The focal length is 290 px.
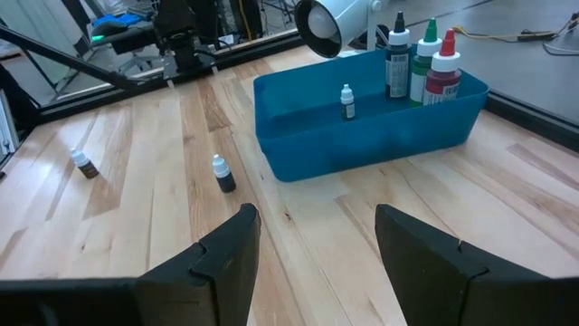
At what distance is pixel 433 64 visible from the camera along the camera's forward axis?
0.318m

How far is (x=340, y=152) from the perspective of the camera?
12.78 inches

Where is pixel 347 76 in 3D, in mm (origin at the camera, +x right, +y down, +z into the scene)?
(88, -134, 446)

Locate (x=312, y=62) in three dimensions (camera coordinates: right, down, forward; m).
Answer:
(0.050, -0.231, 0.658)

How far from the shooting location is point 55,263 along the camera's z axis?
1.031 feet

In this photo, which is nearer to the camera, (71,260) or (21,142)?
(71,260)

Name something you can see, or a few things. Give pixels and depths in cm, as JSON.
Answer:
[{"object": "tiny whitish bottle", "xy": [346, 101], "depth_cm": 41.5}, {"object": "large white cylinder", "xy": [331, 18], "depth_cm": 49.0}]

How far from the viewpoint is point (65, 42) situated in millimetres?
4055

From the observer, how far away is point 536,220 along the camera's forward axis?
0.254 meters

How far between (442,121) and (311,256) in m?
0.200

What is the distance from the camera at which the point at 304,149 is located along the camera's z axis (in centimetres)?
31.4

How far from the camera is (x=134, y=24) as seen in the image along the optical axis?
1.083 m

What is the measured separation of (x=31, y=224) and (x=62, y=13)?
16.279ft

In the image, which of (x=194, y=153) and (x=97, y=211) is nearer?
(x=97, y=211)

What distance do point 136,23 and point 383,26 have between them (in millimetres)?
985

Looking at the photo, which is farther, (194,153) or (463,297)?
(194,153)

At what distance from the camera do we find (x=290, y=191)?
0.338m

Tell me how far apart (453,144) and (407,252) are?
0.306m
